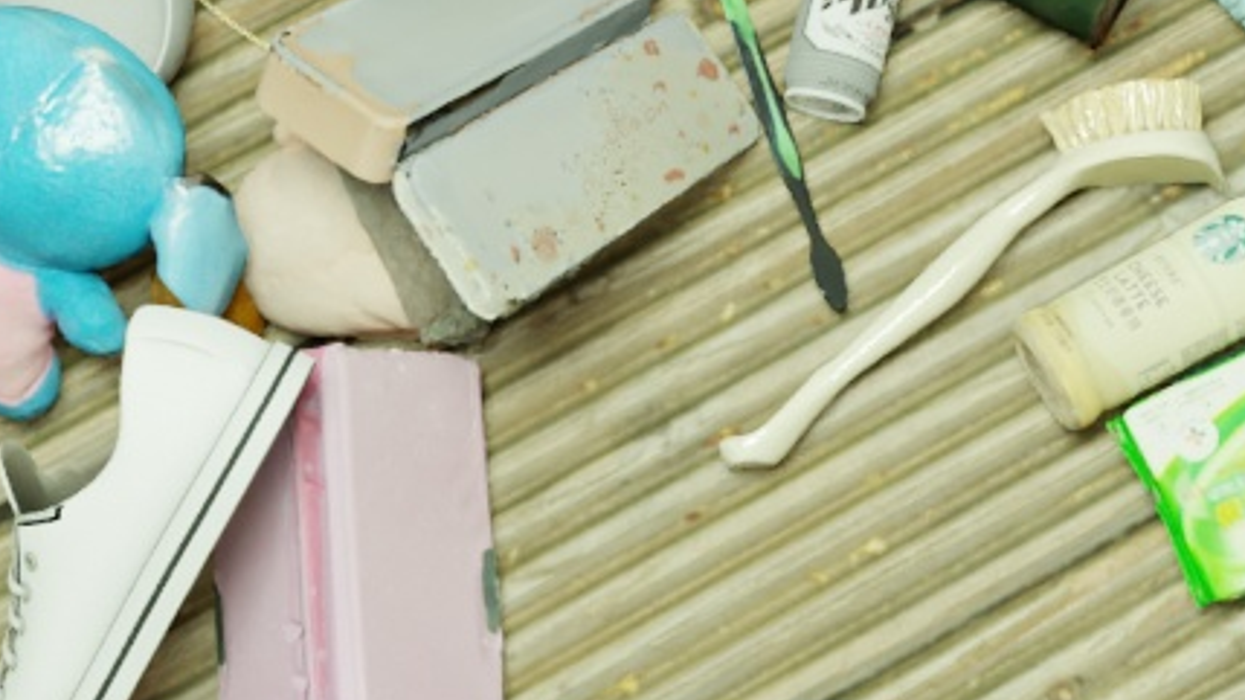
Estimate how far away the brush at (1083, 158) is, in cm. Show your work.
Edges: (722, 443), (1208, 132)
True size across the line of sight: about 25.8 cm
Size in the image = sqrt((1208 - 722)^2 + (443 - 132)^2) = 577 px
Focal length: about 2660 px
Depth = focal length * true size / size in the image = 2660 * 25.8 / 577 = 118.9 cm
